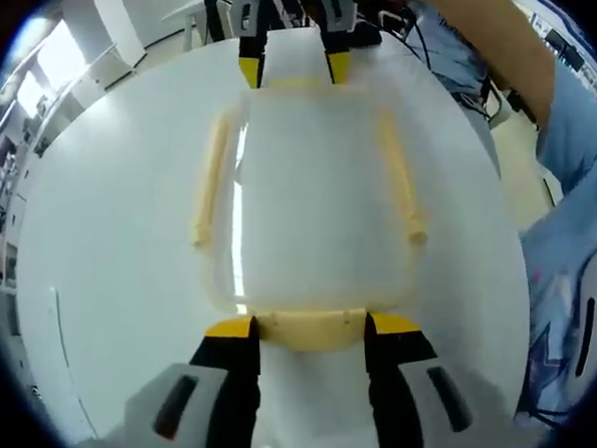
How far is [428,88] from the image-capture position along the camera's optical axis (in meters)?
0.184

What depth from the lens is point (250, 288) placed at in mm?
127

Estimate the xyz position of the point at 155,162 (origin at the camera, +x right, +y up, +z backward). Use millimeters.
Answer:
(-142, 59, -168)

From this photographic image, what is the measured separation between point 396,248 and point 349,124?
0.110 m

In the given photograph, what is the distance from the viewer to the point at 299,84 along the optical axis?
7.38 inches

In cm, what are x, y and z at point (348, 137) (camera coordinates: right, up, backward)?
(4.0, 7.1, -15.9)

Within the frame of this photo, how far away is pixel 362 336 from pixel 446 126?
0.210 m

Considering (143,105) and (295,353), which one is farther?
(143,105)

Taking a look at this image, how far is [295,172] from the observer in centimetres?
15.1

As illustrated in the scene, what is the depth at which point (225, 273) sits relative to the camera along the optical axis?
0.429 ft

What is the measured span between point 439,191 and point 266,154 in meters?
0.140

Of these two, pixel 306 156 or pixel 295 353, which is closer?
pixel 295 353

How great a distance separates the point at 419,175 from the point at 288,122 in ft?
0.386

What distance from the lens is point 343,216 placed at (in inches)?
5.43

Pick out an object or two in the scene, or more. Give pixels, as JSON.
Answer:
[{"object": "clear storage box", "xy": [318, 214]}]

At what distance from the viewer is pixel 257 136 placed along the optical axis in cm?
16.5

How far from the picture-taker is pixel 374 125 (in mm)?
163

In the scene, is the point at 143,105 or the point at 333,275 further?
the point at 143,105
